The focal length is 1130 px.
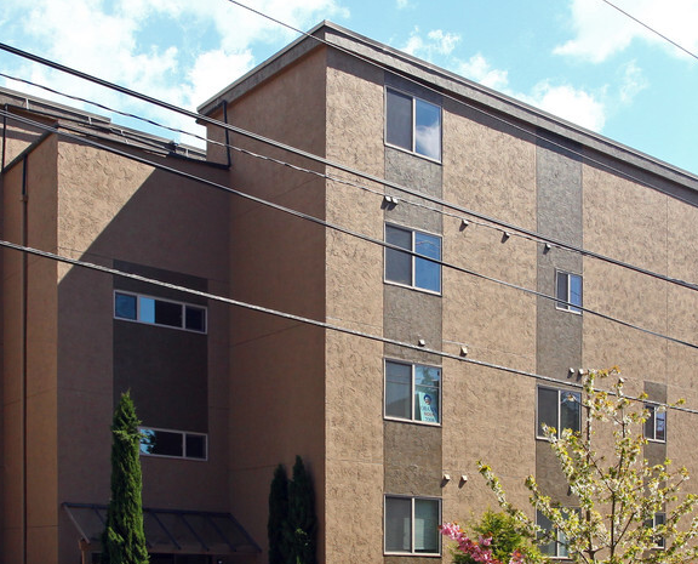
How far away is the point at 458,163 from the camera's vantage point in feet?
83.9

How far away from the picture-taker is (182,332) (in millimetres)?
24675

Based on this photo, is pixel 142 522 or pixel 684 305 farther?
pixel 684 305

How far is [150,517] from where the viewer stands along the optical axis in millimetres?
22880

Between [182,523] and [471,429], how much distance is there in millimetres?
6586

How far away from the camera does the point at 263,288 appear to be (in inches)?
959

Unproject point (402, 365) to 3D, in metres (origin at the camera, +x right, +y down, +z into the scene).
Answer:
(1.13, 1.76, 23.72)

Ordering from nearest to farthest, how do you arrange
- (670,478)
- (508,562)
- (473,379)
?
(508,562) → (473,379) → (670,478)

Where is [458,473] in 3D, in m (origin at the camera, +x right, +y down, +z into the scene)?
(2.36, 4.13, 24.25)

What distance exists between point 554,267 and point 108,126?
11.0 meters

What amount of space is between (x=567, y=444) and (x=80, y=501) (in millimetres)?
10128

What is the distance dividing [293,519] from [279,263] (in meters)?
5.47

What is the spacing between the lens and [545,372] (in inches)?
1053

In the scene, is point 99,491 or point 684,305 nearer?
point 99,491

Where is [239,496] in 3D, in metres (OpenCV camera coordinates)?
(-2.36, 4.62, 24.15)

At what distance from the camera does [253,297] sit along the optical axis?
967 inches

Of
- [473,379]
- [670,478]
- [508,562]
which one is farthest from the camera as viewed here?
[670,478]

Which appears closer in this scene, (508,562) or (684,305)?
(508,562)

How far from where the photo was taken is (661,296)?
30180 mm

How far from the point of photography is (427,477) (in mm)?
23601

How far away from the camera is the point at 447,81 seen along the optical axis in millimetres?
25618

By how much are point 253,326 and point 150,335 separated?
7.38 feet

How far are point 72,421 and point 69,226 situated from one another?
155 inches
